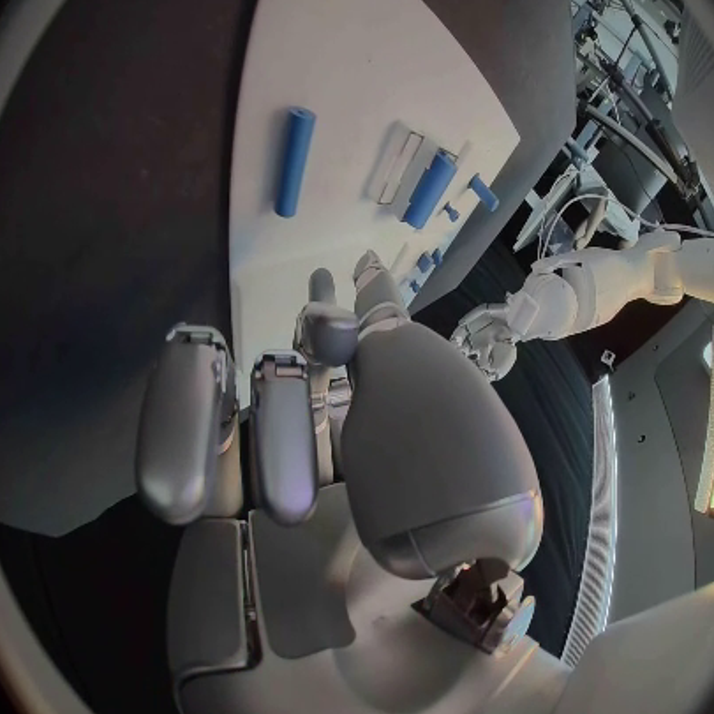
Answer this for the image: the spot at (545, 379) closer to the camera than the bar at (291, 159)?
nope
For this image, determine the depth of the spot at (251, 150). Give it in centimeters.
It's about 9.7 cm away.
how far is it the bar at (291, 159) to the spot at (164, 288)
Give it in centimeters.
Roughly 10.2 cm in a straight line.
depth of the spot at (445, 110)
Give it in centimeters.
14.5 cm from the camera.
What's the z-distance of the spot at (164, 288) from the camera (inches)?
It's roughly 4.7 in from the lens.
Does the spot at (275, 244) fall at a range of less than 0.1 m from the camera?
nope
